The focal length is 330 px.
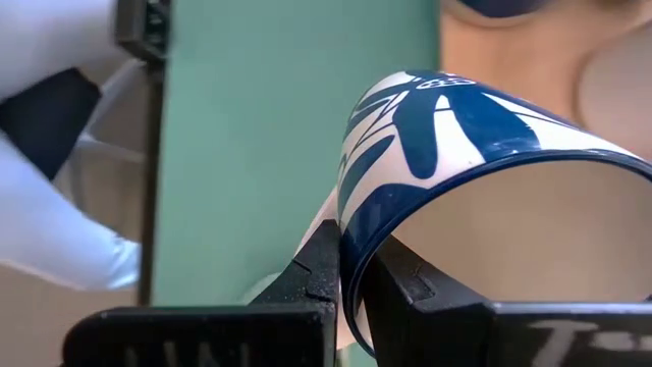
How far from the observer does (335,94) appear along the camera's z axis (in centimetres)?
31.9

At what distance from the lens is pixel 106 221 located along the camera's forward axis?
3.908ft

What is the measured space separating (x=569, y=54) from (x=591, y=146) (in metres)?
0.253

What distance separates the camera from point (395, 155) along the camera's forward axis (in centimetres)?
8.8

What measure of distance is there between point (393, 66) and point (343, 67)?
4.8 cm

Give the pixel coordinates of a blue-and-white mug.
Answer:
(479, 204)

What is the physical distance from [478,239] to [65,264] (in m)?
0.797

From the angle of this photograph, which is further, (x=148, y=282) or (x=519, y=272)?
(x=148, y=282)

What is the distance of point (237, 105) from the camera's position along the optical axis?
0.325 metres

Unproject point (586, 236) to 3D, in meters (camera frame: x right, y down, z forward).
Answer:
(0.082, 0.017, 0.103)

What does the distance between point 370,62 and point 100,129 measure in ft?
3.373

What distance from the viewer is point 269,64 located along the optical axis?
0.326 metres

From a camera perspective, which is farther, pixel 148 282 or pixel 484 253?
pixel 148 282

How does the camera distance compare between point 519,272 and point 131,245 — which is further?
point 131,245

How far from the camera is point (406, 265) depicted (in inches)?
2.95

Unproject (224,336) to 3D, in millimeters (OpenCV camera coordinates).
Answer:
(-11, 16, 34)

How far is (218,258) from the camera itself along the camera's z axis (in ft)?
1.039

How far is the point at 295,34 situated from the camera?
32.7 cm
